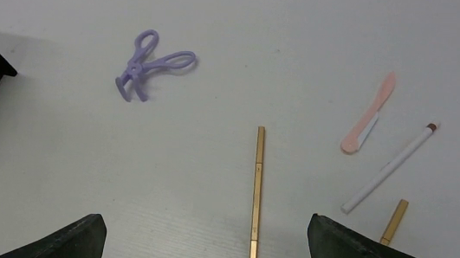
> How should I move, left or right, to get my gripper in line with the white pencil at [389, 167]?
right
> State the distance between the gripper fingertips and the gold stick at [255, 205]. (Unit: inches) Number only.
6.4
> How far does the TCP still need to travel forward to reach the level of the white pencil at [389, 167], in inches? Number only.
4.7
